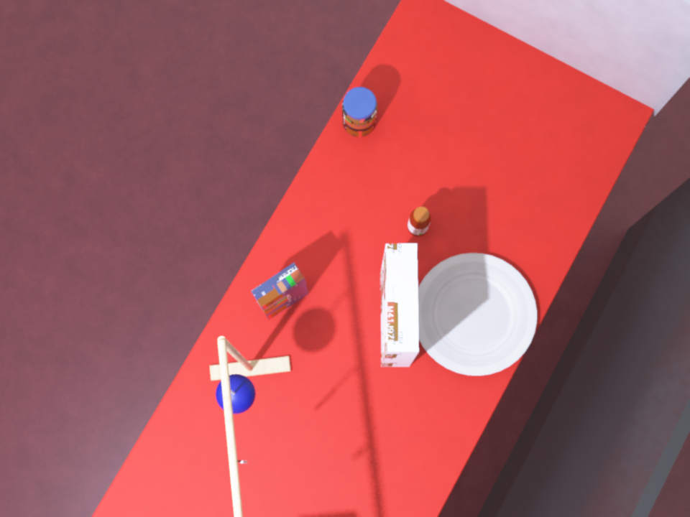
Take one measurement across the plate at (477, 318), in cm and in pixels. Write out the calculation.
Actual size ≈ 24.7 cm
Endpoints: (477, 253), (477, 375)
Size in the image = 375 − 253 = 122 px
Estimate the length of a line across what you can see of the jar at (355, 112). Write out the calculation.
Actual size ≈ 6.9 cm
Endpoints: (342, 112), (376, 112)
Size in the image = 376 − 342 = 34 px
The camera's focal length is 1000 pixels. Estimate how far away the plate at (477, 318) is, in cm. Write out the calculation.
Depth = focal length × actual size ÷ size in the image = 1000 × 24.7 ÷ 122 = 202.5 cm
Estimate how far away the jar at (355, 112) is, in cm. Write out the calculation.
Depth = focal length × actual size ÷ size in the image = 1000 × 6.9 ÷ 34 = 202.9 cm
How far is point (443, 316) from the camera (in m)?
2.028
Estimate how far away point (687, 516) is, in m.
2.726
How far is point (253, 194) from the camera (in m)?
2.912
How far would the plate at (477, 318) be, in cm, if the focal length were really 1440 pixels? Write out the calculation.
Depth = focal length × actual size ÷ size in the image = 1440 × 24.7 ÷ 122 = 291.5 cm
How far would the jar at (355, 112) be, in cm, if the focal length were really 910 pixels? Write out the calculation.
Depth = focal length × actual size ÷ size in the image = 910 × 6.9 ÷ 34 = 184.7 cm
